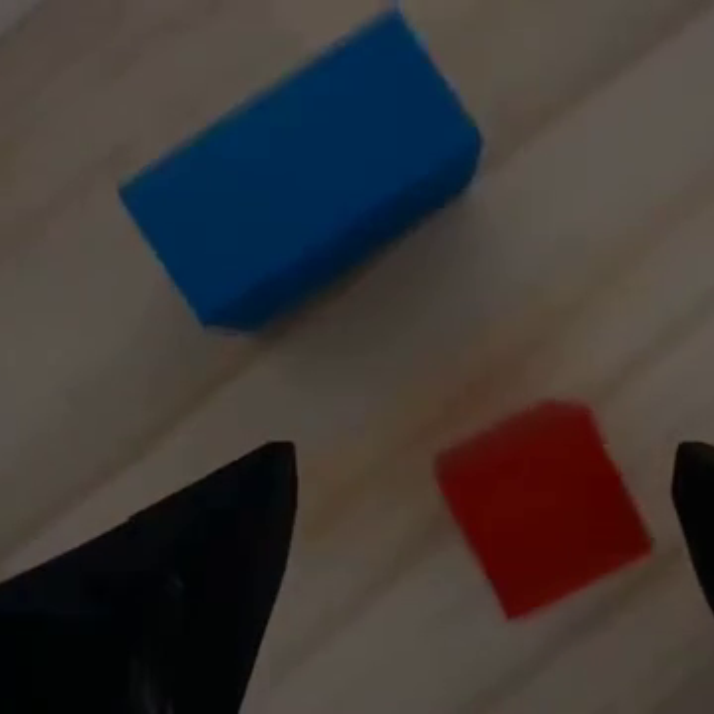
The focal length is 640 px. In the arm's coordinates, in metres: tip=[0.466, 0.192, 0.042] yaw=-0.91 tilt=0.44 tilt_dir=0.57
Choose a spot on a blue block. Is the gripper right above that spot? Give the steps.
Blue block: at (298, 169)
Where the gripper would land: (489, 472)
Offset right in the picture ≈ -0.035 m
Offset up in the picture ≈ 0.055 m
Picture right, in the arm's axes = (cos(yaw), sin(yaw)) = (cos(-0.91), sin(-0.91)) = (0.614, -0.790)
Picture up, in the arm's axes = (-sin(yaw), cos(yaw)) = (0.790, 0.614)
Move = offset right × picture right + offset up × picture up = -0.035 × (0.614, -0.790) + 0.055 × (0.790, 0.614) = (0.022, 0.061) m
Goal = tip + move = (0.466, 0.192) + (0.022, 0.061) = (0.488, 0.253) m
Length of the move = √(0.022² + 0.061²) = 0.065 m
Lined up (within 0.02 m)? 0.065 ≥ 0.02, so no
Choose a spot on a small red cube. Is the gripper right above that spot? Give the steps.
Small red cube: at (544, 504)
Where the gripper would land: (489, 472)
Offset right in the picture ≈ 0.010 m
Offset up in the picture ≈ -0.005 m
Picture right, in the arm's axes = (cos(yaw), sin(yaw)) = (cos(-0.91), sin(-0.91)) = (0.614, -0.790)
Picture up, in the arm's axes = (-sin(yaw), cos(yaw)) = (0.790, 0.614)
Move = offset right × picture right + offset up × picture up = 0.010 × (0.614, -0.790) + (-0.005) × (0.790, 0.614) = (0.002, -0.011) m
Goal = tip + move = (0.466, 0.192) + (0.002, -0.011) = (0.468, 0.181) m
Length of the move = √(0.002² + (-0.011)²) = 0.011 m
Lined up (within 0.02 m)? 0.011 < 0.02, so yes
